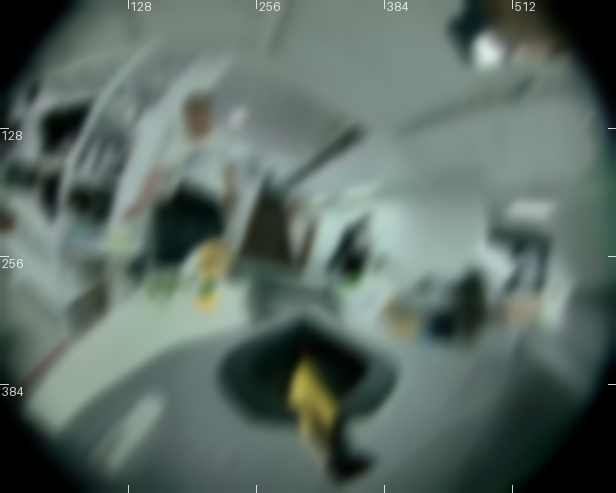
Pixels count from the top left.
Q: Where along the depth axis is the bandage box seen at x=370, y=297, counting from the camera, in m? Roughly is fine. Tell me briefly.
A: It's roughly 0.2 m from the lens.
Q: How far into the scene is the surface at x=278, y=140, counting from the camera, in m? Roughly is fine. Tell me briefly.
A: That's 6.1 m.
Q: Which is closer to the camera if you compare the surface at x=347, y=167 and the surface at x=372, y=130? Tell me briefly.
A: Pretty sure it's the surface at x=372, y=130.
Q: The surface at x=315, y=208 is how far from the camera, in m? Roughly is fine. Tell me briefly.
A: The camera is 6.1 m from the surface at x=315, y=208.
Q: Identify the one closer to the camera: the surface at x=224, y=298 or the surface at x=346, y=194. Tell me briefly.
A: The surface at x=224, y=298 is the nearer one.
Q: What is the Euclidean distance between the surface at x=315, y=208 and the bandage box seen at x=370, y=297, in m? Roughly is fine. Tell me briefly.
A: They're about 6.2 m apart.
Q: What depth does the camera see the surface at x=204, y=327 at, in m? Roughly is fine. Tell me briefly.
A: It's about 0.2 m away.
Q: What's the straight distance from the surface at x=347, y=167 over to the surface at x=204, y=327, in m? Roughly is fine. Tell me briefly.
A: Best guess: 3.3 m.
